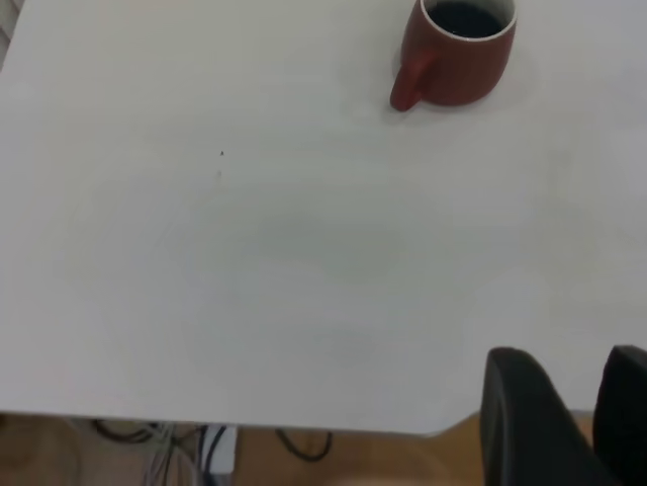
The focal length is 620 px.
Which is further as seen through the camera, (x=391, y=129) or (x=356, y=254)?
(x=391, y=129)

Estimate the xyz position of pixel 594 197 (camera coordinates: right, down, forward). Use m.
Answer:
(0.223, -0.044, 0.527)

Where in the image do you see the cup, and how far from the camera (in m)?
(456, 54), 0.495 m

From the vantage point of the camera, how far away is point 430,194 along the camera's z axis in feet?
1.726

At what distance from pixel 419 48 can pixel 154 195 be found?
0.825ft

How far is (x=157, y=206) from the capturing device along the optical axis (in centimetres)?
51.9

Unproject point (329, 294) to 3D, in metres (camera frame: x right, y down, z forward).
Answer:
(-0.001, 0.035, 0.491)

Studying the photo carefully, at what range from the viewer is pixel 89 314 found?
48.3 cm

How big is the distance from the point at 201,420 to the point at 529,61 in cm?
43.0

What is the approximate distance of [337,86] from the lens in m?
0.568

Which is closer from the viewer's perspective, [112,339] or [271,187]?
[112,339]

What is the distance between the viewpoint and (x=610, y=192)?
529mm

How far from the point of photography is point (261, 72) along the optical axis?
573 mm

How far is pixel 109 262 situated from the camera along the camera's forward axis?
1.637 ft

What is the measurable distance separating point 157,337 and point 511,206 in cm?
30.7

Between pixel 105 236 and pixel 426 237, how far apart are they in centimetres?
26.2

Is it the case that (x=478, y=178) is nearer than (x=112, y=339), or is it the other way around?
(x=112, y=339)

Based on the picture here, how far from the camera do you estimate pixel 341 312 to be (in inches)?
19.12
